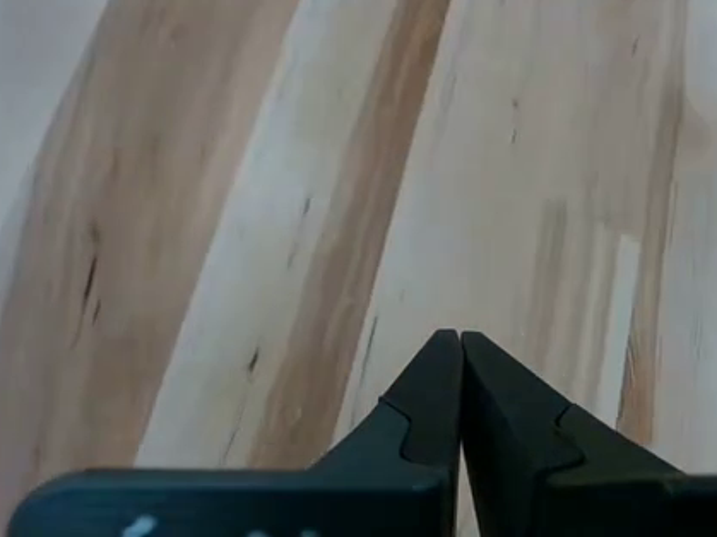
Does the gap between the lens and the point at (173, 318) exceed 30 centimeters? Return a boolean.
False
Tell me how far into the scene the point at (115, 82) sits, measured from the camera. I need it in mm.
It's 144 millimeters away.
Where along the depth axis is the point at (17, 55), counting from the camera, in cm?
I'd say 13.9 centimeters.
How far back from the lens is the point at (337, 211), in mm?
Looks like 153 millimeters.
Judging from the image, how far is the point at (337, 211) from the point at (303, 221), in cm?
Looks like 1.0 centimeters.
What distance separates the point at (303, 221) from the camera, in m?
About 0.150 meters.
